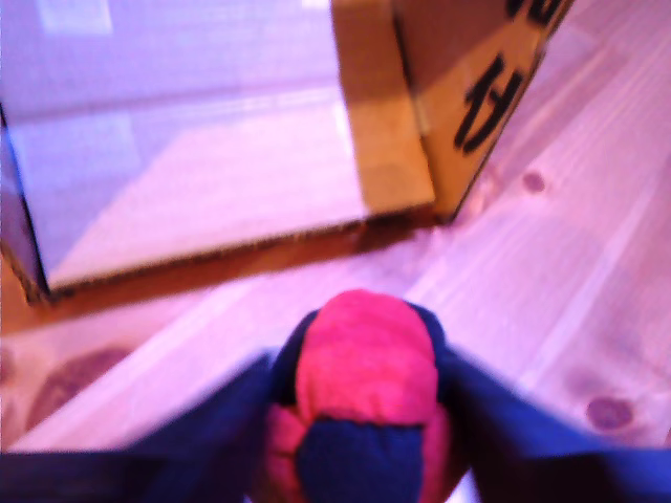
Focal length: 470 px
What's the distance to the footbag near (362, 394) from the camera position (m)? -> 0.091 m.
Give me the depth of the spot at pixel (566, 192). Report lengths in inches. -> 8.3 in.
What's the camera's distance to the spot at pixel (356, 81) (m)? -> 0.175 m.
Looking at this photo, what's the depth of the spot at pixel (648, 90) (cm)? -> 27.1 cm.
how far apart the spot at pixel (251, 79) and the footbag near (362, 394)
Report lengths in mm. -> 119 mm.
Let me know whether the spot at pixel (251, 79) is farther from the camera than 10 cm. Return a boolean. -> True
